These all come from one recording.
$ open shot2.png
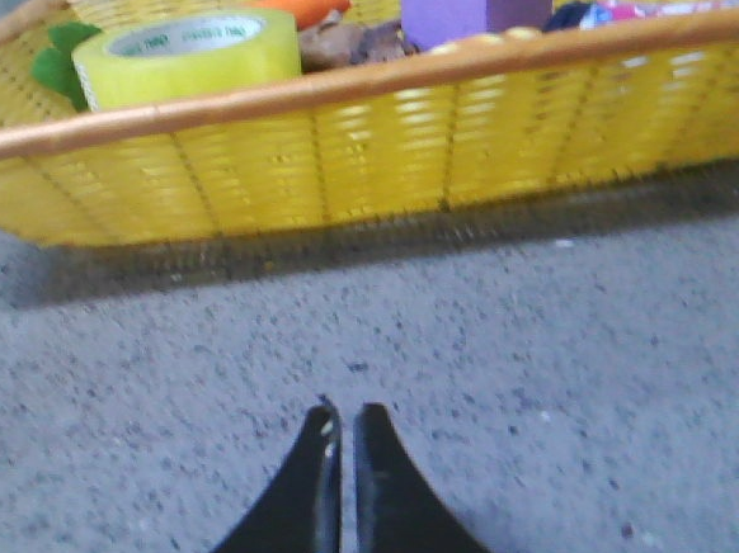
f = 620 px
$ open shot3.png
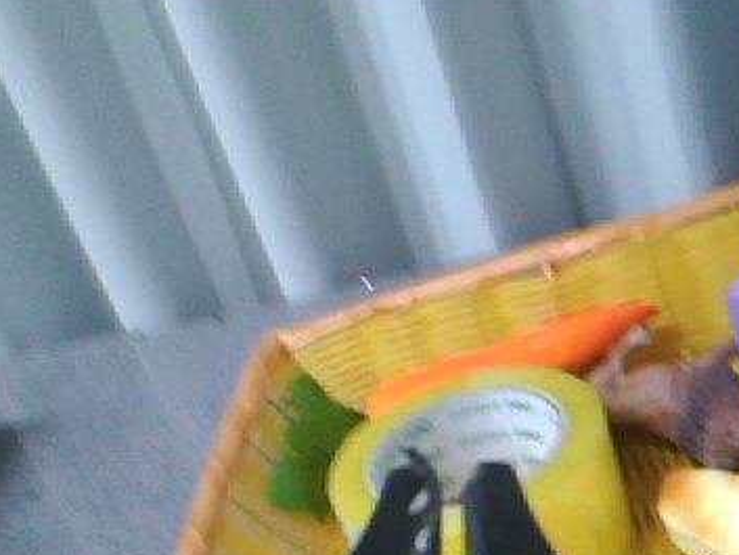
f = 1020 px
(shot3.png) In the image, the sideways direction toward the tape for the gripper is right.
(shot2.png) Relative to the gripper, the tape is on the left.
